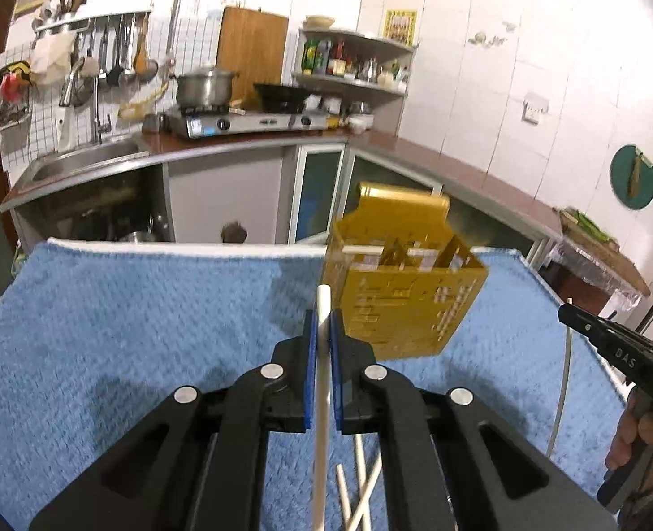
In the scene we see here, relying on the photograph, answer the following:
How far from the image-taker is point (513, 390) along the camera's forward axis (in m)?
0.27

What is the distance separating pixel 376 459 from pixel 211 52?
164.8 cm

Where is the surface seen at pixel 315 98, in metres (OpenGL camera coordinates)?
(-0.065, 1.039, -1.513)

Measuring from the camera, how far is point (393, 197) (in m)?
0.26

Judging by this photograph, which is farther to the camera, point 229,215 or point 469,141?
point 469,141

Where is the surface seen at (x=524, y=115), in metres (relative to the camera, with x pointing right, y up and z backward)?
(1.102, 0.802, -1.067)

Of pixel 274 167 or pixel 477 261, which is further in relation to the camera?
pixel 274 167

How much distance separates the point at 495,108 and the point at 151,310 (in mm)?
1748

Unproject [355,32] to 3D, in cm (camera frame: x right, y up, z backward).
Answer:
(17.5, 134.5, -118.7)

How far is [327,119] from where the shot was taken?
1.39 m

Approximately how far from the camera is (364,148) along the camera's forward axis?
4.153ft

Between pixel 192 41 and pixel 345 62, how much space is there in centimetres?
92.9

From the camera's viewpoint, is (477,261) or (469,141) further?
(469,141)

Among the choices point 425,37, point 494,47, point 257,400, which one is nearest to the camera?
point 257,400

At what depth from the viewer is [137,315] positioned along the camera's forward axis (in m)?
0.27

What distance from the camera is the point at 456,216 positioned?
3.599ft

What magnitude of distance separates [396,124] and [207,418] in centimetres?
194.5

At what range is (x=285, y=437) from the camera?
20.8 cm

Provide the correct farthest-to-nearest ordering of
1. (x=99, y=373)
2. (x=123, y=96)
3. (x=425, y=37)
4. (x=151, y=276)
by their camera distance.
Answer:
(x=425, y=37)
(x=123, y=96)
(x=151, y=276)
(x=99, y=373)

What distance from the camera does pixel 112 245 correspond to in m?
0.35

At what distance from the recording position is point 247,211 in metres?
1.21

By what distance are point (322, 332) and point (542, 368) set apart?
15.66 inches

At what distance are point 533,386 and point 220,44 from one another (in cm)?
172.4
